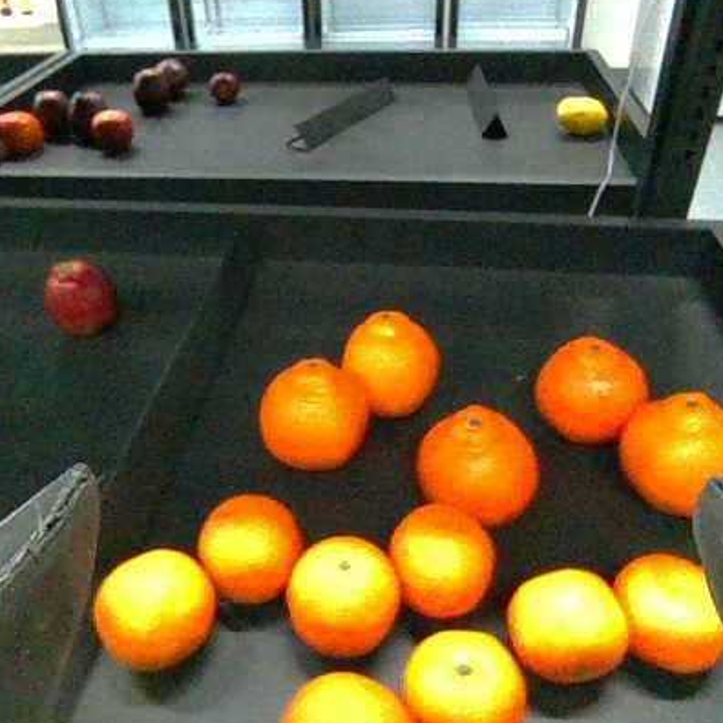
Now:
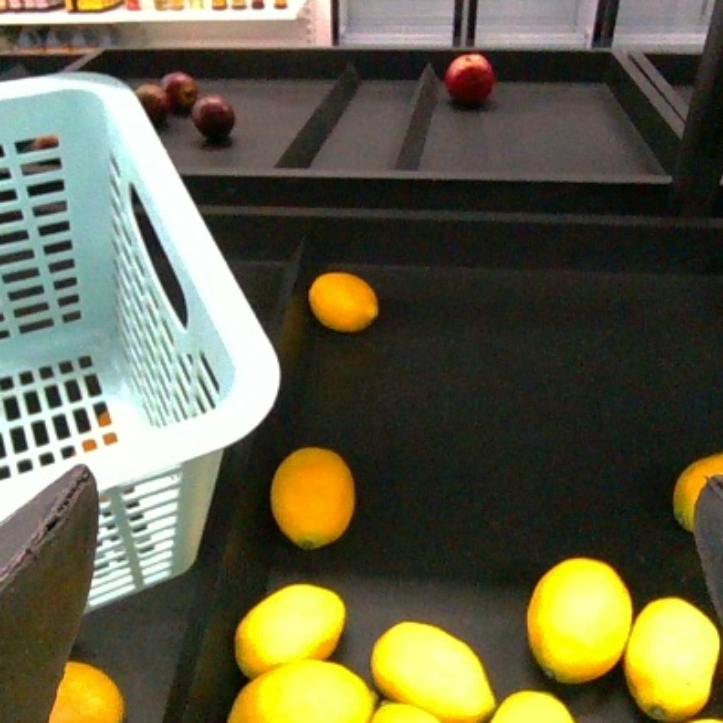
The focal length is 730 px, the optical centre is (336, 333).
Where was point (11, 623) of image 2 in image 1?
on the gripper
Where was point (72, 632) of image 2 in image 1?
on the gripper
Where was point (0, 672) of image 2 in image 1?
on the gripper
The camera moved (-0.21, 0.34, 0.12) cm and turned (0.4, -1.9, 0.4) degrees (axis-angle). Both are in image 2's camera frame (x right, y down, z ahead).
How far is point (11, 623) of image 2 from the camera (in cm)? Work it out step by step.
Match in image 1: it moves with the camera, so can't triangulate
Depth by eye ≈ 7.6 cm
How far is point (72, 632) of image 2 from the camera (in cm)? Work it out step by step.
Match in image 1: it moves with the camera, so can't triangulate
Depth by eye ≈ 9.1 cm
